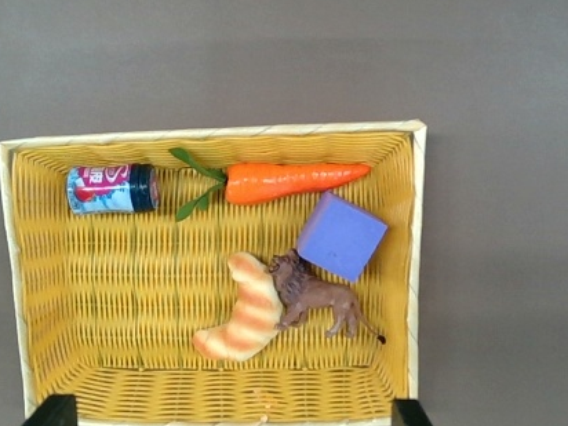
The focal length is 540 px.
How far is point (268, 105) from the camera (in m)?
0.536
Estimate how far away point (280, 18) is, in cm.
52.3
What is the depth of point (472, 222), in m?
0.544
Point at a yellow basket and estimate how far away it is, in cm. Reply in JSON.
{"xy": [116, 290], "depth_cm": 56.5}
